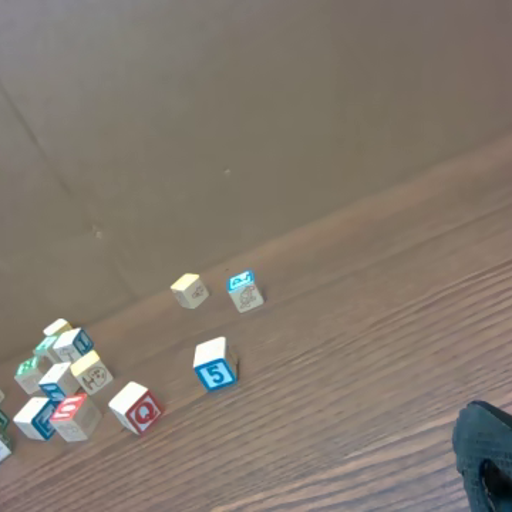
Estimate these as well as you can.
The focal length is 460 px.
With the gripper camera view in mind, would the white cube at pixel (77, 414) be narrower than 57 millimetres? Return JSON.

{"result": true}

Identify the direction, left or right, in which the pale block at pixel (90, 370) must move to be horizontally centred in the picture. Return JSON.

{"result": "right"}

